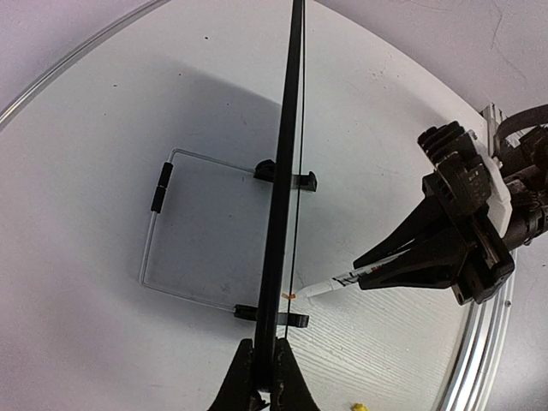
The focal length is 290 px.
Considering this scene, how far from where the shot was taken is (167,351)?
246 millimetres

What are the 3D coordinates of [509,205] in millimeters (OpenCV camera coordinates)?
(152, 3, 139)

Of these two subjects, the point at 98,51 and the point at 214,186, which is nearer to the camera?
the point at 214,186

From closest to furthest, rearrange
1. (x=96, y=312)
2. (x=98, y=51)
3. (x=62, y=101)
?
(x=96, y=312) < (x=62, y=101) < (x=98, y=51)

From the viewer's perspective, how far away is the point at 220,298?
10.98 inches

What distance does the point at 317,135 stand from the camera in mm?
387

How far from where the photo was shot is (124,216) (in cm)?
28.8

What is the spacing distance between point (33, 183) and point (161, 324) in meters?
0.230

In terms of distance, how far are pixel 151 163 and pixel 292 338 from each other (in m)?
0.247

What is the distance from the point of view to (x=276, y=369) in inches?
2.83

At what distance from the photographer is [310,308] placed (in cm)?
29.4

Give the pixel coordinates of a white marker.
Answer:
(340, 282)

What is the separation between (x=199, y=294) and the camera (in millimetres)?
276

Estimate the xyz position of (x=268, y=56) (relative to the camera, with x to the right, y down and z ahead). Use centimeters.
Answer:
(0.3, -23.4, 43.5)

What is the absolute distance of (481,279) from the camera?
0.527 feet

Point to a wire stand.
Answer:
(158,199)

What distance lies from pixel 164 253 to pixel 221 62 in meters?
0.293

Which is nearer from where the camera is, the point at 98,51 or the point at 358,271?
the point at 358,271

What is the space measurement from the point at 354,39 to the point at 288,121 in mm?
536
